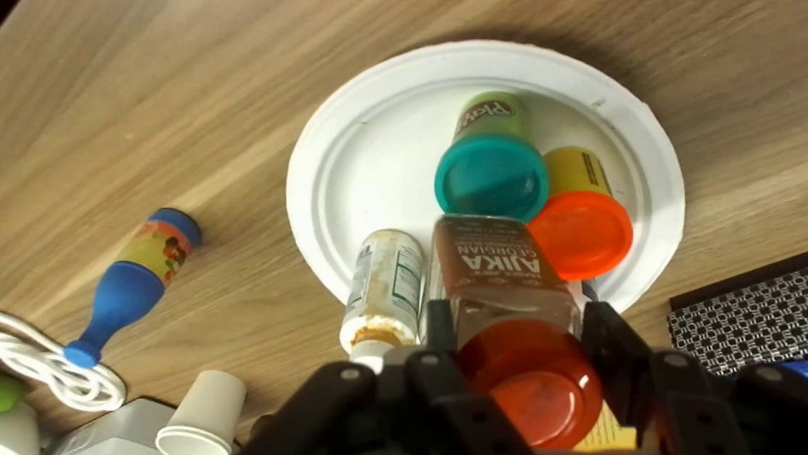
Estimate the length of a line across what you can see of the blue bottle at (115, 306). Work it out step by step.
Real size ≈ 11.1 cm
Endpoints: (71, 363), (187, 215)
Apparent size = sqrt((187 - 71)^2 + (363 - 215)^2) = 188 px
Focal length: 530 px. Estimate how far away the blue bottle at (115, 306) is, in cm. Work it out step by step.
Distance = focal length * real size / apparent size = 530 * 11.1 / 188 = 31.3 cm
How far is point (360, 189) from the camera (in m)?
0.309
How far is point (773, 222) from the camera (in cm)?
29.6
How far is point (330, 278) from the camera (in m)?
0.340
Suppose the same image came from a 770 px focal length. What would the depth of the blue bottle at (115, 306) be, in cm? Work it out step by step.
Distance = focal length * real size / apparent size = 770 * 11.1 / 188 = 45.5 cm
